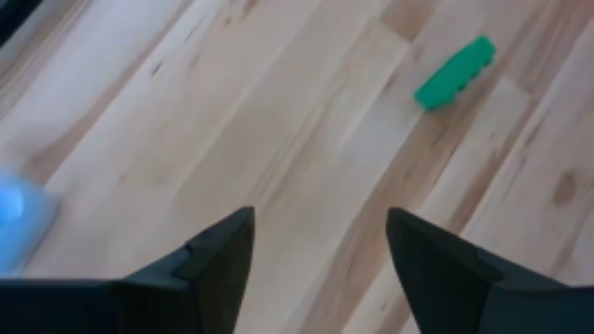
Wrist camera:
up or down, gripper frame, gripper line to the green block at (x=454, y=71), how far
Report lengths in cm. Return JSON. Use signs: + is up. {"up_cm": 4.7}
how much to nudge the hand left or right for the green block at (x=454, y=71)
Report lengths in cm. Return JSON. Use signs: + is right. {"right_cm": 11.8}
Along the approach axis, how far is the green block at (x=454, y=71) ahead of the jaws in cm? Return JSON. {"result_cm": 16.4}
